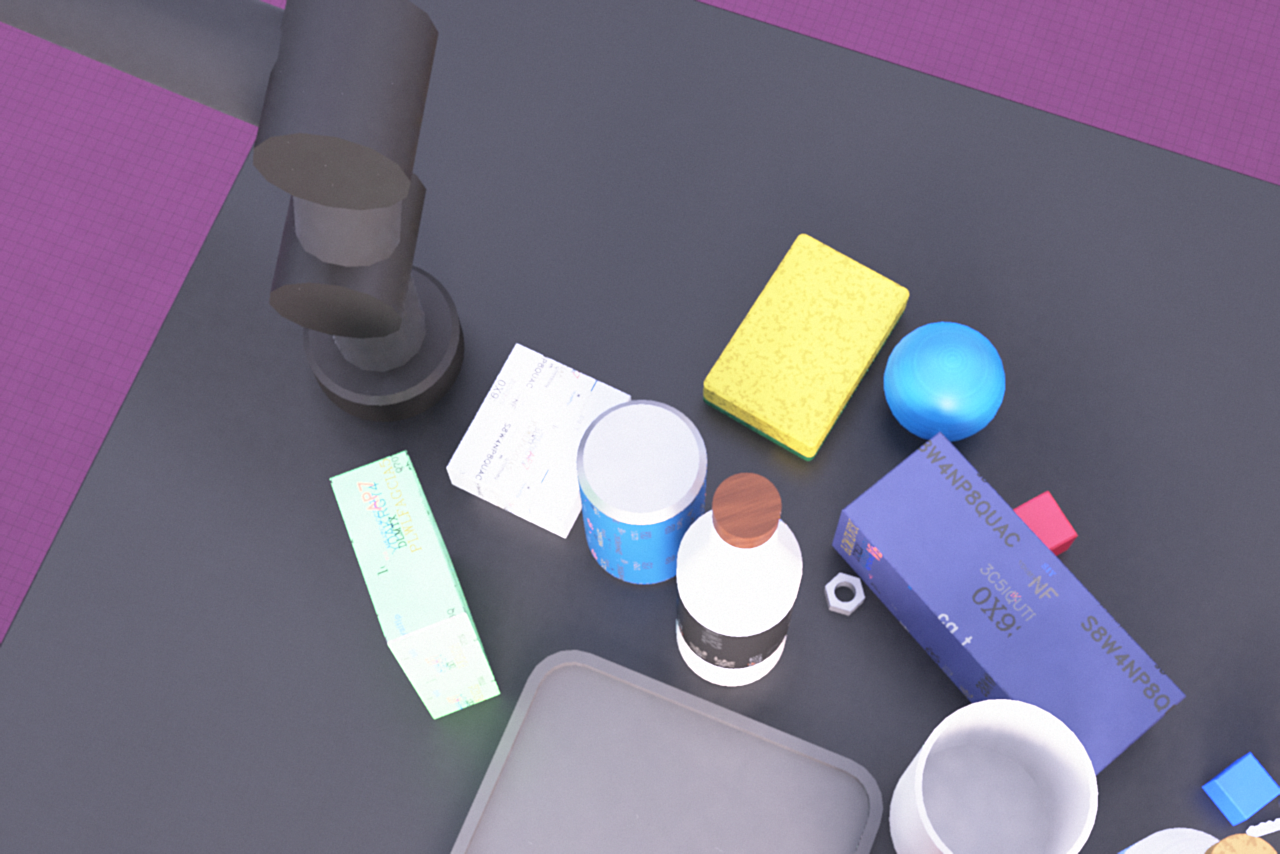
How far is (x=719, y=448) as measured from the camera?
1.060 metres

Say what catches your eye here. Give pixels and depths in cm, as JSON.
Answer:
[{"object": "nut", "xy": [849, 583], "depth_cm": 102.4}]

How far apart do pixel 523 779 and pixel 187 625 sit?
0.207 metres

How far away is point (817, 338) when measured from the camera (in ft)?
3.455

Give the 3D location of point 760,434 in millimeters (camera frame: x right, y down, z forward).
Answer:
(69, 4, 1061)

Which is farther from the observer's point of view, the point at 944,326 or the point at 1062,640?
the point at 944,326

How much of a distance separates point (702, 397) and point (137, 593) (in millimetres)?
337

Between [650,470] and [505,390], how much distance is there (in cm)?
14.6

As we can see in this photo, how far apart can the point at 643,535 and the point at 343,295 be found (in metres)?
0.192

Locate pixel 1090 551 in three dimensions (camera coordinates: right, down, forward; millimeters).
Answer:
(251, 69, 1036)

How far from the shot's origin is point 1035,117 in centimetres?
113.0

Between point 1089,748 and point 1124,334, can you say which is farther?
point 1124,334

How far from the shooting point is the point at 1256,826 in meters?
0.980

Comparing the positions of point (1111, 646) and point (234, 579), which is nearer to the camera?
point (1111, 646)

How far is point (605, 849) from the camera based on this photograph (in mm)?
981

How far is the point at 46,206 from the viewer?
2016 millimetres

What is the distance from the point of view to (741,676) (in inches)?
39.10

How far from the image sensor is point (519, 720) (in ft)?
3.275
